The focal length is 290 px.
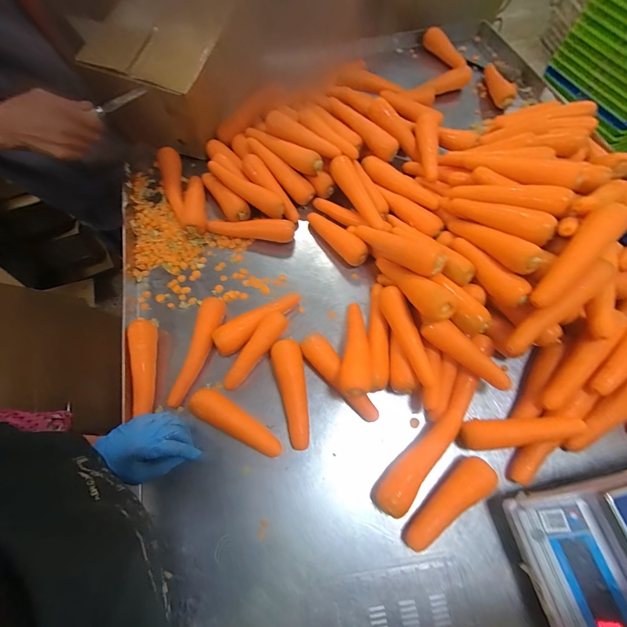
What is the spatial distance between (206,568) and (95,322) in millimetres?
934

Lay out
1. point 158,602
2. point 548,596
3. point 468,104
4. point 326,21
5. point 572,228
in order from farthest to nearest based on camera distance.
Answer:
1. point 326,21
2. point 468,104
3. point 572,228
4. point 548,596
5. point 158,602

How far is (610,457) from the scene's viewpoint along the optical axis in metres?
0.47

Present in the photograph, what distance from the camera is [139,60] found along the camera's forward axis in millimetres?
568

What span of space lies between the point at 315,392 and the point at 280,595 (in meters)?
0.27

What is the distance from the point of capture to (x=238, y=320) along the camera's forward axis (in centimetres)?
52.0

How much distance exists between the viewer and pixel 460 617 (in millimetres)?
389

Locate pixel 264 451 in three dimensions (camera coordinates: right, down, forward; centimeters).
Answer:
(-7.7, 21.5, 45.6)

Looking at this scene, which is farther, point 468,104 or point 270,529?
point 468,104

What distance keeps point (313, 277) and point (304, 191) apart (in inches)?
7.89

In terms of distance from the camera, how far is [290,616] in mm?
388

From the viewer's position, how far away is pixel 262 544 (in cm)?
42.4

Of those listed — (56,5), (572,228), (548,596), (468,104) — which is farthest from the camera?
(468,104)

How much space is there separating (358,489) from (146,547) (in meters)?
0.30

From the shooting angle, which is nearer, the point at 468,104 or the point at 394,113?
the point at 394,113

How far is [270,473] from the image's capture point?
1.505ft

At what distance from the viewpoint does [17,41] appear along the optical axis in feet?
1.57

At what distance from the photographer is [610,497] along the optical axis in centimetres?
36.0

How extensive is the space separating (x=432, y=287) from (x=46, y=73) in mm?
774

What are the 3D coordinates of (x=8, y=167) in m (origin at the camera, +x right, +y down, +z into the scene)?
(-0.600, -0.287, 0.574)

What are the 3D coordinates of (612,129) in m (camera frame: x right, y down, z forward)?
(1.570, -0.965, 1.537)

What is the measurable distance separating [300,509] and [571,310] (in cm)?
50.4

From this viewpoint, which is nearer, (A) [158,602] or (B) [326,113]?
(A) [158,602]
